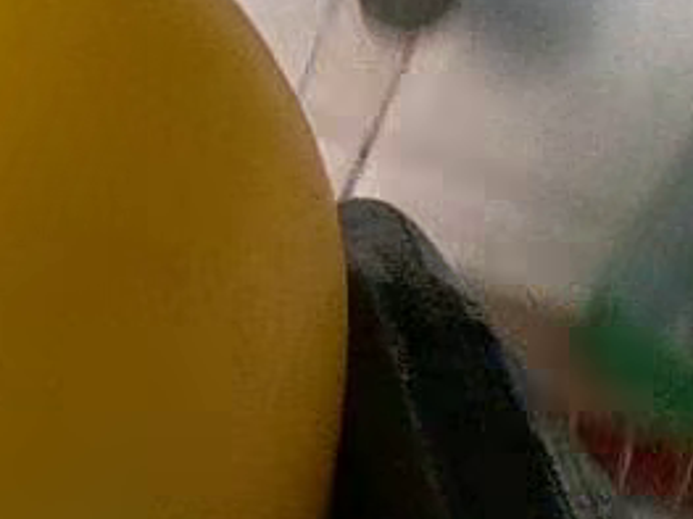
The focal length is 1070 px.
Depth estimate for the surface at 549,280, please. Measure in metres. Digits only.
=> 0.372
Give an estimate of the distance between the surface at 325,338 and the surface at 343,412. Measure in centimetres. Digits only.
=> 0.6
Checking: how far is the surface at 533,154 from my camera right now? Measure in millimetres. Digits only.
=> 348
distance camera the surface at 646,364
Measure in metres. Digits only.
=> 0.335
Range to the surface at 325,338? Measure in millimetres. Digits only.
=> 69
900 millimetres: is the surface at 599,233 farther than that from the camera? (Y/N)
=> N.
